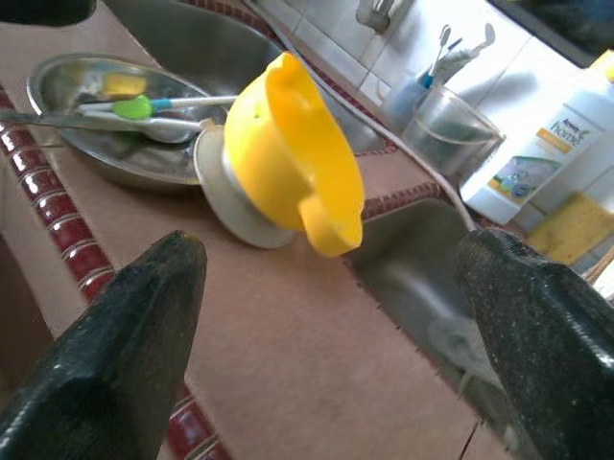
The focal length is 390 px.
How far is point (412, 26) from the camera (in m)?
0.60
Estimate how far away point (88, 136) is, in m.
0.24
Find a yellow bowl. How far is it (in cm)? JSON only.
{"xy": [289, 152], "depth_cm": 19.4}
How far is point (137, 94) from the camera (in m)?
0.29
